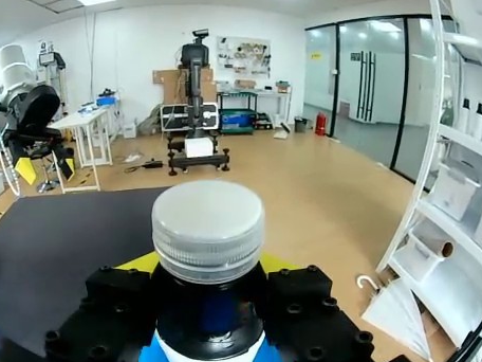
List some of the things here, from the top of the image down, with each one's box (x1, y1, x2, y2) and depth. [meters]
- cardboard box: [152, 67, 214, 84]; 3.602 m
- white table: [50, 107, 113, 194]; 1.774 m
- red fire extinguisher: [315, 112, 327, 137]; 3.968 m

